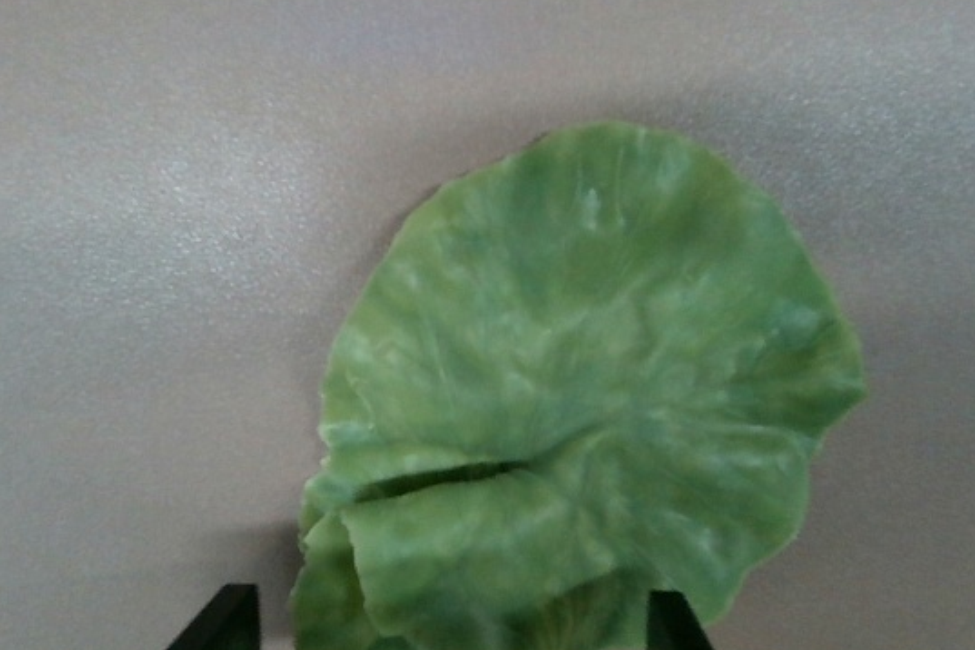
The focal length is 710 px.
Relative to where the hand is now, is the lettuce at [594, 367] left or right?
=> right
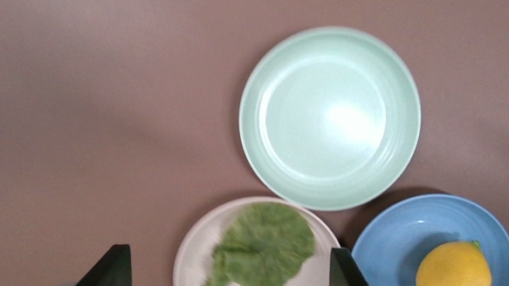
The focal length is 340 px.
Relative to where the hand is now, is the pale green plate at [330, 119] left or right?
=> right
